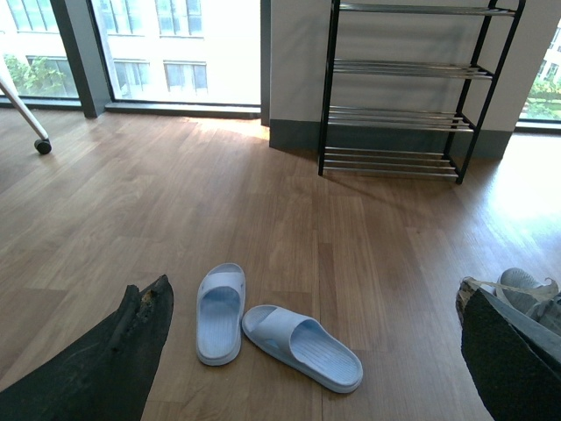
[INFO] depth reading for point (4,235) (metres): 0.919
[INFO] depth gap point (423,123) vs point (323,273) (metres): 0.491
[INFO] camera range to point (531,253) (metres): 0.874
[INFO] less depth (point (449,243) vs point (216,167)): point (449,243)
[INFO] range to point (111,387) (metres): 0.071
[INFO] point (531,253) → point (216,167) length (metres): 0.983
